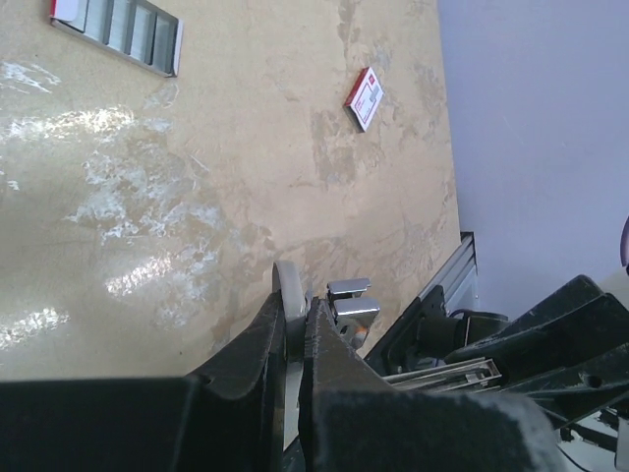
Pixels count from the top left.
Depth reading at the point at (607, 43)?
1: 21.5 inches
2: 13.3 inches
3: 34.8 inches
1
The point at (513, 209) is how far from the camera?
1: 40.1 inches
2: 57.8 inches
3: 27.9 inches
3
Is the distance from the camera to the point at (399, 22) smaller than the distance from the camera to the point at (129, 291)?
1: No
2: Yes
1
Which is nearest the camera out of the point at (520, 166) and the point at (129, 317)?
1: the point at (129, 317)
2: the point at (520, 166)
1
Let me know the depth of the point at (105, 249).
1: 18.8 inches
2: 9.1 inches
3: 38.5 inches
2
